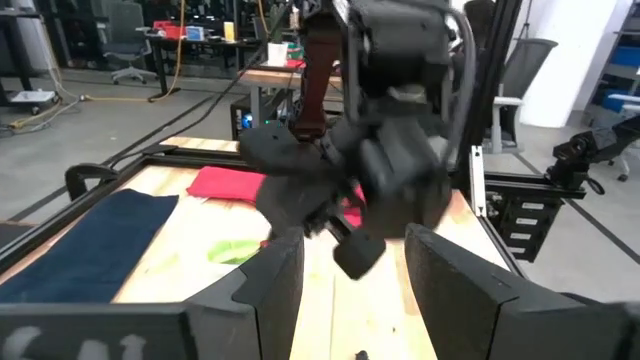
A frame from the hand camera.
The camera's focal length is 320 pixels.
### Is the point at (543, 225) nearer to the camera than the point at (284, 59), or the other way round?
It looks like the point at (543, 225) is nearer.

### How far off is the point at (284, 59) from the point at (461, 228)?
Roughly 1.87 metres in a straight line.

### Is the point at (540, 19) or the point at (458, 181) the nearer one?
Looks like the point at (458, 181).

